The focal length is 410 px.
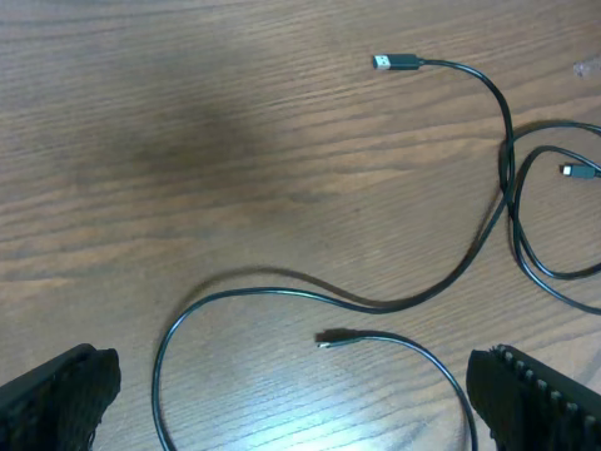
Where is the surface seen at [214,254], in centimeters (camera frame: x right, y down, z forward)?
(-6.4, 2.2, 30.2)

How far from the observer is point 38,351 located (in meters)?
0.270

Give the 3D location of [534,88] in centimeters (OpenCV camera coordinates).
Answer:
(21.8, -12.8, 38.0)

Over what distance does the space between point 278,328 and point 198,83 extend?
20.6 cm

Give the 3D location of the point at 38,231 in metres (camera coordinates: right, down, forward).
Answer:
(-0.188, 0.004, 0.288)

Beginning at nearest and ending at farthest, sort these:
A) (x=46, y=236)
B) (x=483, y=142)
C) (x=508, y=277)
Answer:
1. (x=46, y=236)
2. (x=508, y=277)
3. (x=483, y=142)

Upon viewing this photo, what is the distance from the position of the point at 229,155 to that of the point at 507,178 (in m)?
0.238

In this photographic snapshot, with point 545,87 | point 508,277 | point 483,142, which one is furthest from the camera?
point 545,87

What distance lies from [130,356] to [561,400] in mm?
271

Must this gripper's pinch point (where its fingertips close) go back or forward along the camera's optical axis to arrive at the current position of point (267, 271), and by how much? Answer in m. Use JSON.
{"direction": "forward", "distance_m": 0.210}

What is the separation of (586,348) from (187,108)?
1.235 ft

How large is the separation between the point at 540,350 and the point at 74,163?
15.32 inches

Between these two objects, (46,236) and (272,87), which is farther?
(272,87)

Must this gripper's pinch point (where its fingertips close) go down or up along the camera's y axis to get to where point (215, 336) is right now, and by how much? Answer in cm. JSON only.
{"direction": "down", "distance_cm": 4.5}

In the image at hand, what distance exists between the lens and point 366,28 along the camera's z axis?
0.368 meters

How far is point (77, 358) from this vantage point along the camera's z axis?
0.081m

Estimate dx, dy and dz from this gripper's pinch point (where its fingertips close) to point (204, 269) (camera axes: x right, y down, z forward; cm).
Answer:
(-6.8, -0.1, 20.3)

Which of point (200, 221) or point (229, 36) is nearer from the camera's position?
point (200, 221)

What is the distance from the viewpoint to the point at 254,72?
13.43 inches

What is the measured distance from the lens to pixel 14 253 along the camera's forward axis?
0.282 m

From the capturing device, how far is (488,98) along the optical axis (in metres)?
0.370

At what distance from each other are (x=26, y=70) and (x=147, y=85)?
0.302ft

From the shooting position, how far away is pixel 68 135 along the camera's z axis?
1.005ft

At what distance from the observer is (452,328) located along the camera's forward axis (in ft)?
1.036

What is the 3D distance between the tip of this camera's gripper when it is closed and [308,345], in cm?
20.9

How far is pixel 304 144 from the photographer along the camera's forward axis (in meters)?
0.333
